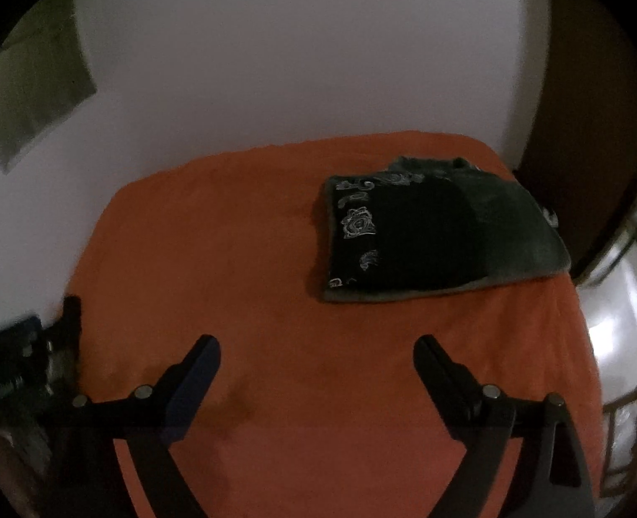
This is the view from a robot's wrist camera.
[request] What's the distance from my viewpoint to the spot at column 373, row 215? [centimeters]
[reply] 43.1
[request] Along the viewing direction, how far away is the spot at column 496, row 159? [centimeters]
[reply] 66.1
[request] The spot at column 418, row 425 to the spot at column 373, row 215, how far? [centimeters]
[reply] 34.2
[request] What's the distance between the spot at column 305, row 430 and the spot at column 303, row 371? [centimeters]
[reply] 8.9
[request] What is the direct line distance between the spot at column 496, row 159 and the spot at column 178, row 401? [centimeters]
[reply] 95.5
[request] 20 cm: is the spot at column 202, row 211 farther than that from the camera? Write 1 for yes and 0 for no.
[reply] 1
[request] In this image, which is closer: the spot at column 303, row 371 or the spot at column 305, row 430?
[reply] spot at column 305, row 430
